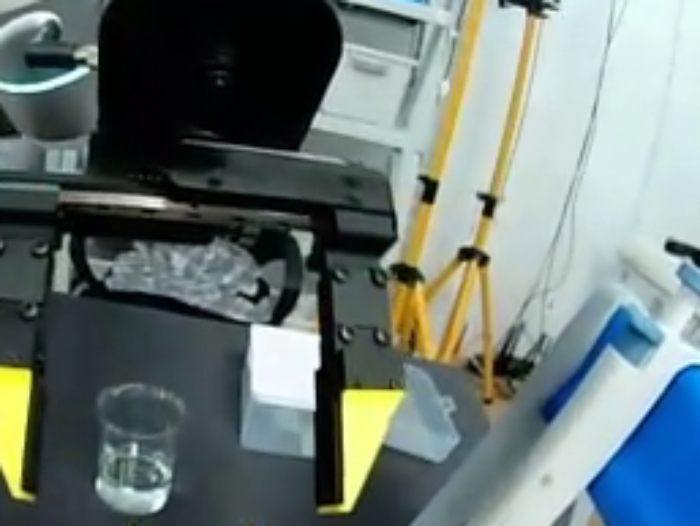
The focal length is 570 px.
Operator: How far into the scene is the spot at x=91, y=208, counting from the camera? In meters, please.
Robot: I'd estimate 0.167 m.
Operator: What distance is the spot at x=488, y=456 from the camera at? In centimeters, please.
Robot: It's about 28.5 cm away.
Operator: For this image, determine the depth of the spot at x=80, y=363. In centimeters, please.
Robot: 54.1 cm.
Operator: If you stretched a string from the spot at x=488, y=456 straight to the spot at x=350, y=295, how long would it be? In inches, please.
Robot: Around 6.1 in.
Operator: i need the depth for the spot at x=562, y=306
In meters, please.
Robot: It's 2.636 m away.
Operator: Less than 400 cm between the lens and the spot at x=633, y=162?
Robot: yes
